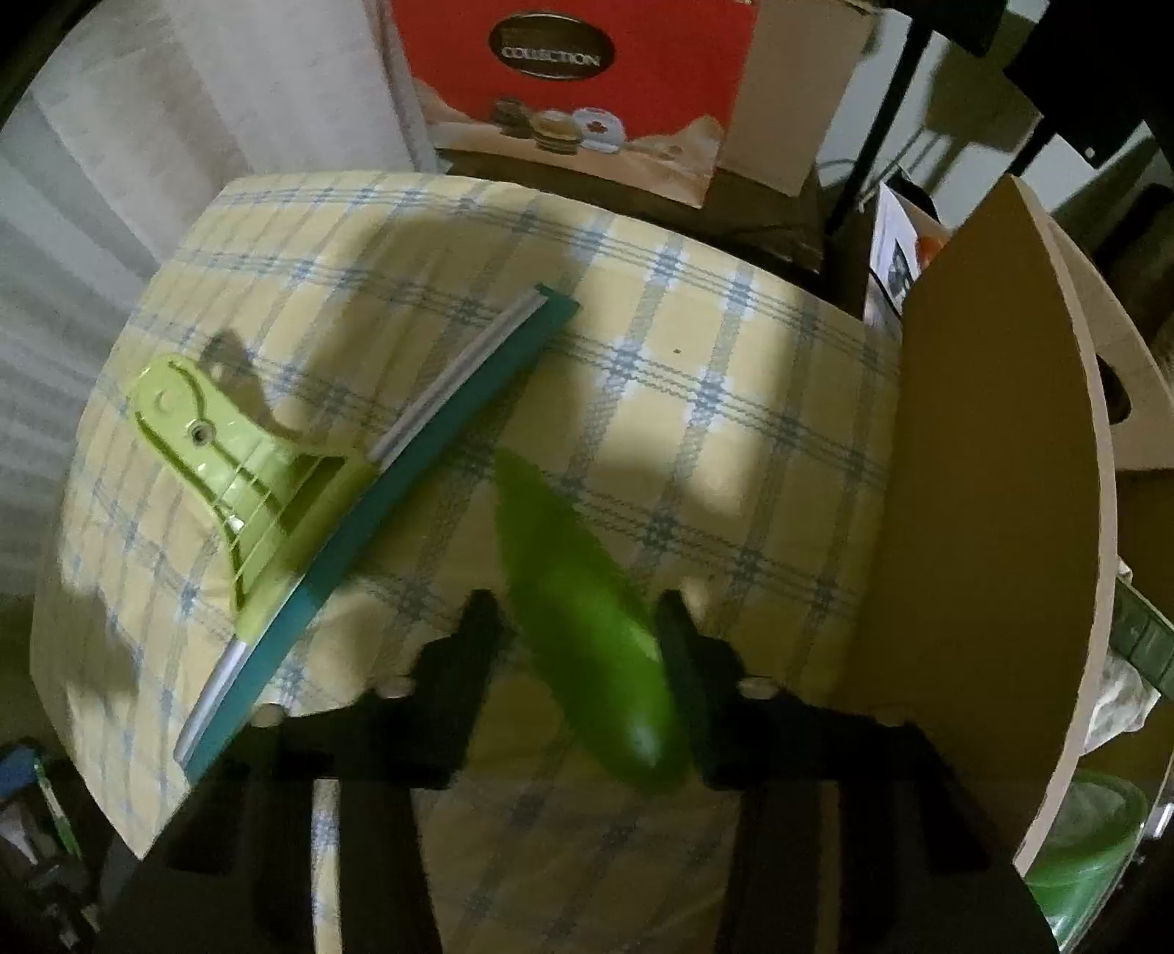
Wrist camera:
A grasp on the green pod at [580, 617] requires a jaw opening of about 3.5 cm.
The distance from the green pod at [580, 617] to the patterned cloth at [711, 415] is 7.7 cm.
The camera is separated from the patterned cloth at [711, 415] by 14.3 cm.
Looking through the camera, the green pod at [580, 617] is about 12.6 cm away.
